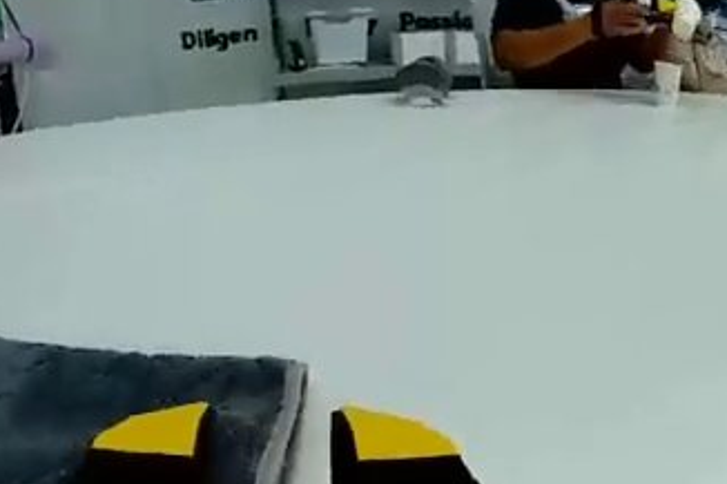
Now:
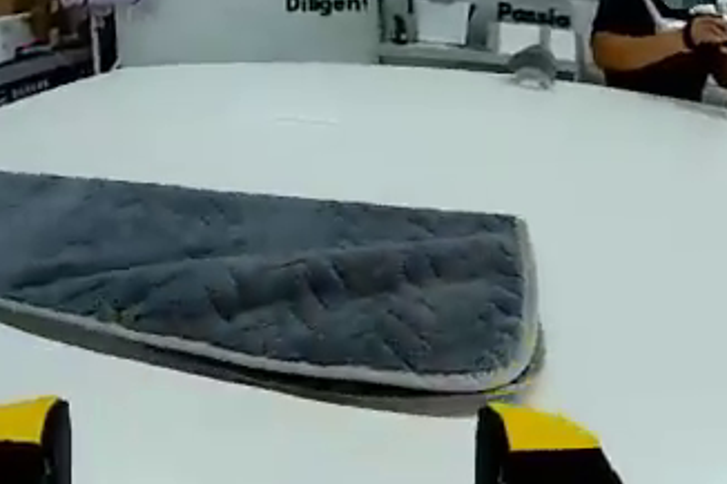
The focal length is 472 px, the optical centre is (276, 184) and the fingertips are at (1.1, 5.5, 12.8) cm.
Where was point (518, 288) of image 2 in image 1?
[252, 477]
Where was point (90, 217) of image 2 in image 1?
out of view
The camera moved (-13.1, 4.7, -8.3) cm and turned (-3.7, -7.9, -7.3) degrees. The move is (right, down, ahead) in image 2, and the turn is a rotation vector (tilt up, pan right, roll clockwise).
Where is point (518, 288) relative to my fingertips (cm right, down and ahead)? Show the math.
Match in image 1: (252, 477)
Lens distortion: too large to triangulate
Depth by eye ≈ 21.7 cm
Right of the camera ≈ 12.5 cm
Down from the camera ≈ 5.4 cm
From the fingertips = (right, down, depth) - fingertips = (12.5, 5.4, 21.7) - (1.1, 5.5, 12.8) = (11.4, -0.1, 8.9) cm
Would closing now pinch that exact spot? no
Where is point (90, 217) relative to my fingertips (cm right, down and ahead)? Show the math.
Match in image 1: out of view, so can't triangulate
Depth by eye ≈ 32.6 cm
Right of the camera ≈ -13.6 cm
Down from the camera ≈ 2.4 cm
From the fingertips = (right, down, depth) - fingertips = (-13.6, 2.4, 32.6) - (1.1, 5.5, 12.8) = (-14.7, -3.1, 19.8) cm
Would closing now pinch that exact spot? no
